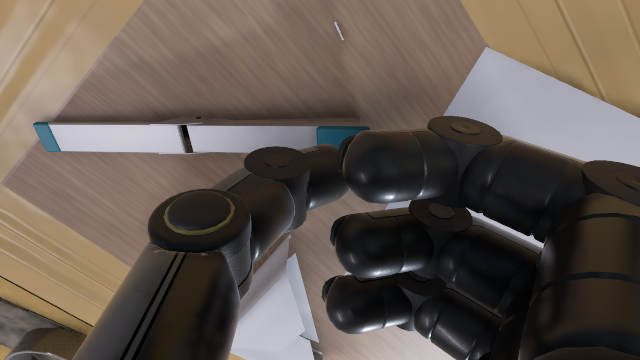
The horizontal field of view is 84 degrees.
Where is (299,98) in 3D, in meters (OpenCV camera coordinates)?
(-0.011, -0.044, 0.190)

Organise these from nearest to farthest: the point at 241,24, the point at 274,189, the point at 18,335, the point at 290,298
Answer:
the point at 274,189 < the point at 241,24 < the point at 290,298 < the point at 18,335

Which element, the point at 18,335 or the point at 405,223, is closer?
the point at 405,223

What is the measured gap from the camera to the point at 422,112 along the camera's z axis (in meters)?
0.191

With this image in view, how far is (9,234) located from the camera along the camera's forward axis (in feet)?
0.807

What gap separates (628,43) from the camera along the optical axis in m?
0.164

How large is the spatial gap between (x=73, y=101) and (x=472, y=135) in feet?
0.672

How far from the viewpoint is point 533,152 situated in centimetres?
9.2

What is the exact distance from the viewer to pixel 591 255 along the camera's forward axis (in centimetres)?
6.1

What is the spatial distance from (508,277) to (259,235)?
7.5 cm

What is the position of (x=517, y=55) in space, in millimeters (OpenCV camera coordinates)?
(97, -61, 174)

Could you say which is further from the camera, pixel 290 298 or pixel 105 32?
pixel 290 298

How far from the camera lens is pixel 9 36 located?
6.89 inches

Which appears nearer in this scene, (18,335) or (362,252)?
(362,252)

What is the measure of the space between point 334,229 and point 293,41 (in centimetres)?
10.3

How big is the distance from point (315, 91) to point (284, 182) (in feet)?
0.254

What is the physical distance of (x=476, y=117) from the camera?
0.191 metres

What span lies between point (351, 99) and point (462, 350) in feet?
0.414

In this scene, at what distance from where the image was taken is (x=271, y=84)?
7.32 inches

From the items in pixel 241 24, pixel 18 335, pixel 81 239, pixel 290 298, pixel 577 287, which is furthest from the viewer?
pixel 18 335

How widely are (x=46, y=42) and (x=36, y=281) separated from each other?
18.6cm

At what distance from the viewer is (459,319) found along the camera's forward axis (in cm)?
12.2

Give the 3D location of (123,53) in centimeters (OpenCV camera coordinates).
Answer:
(-10.0, -6.4, 18.0)
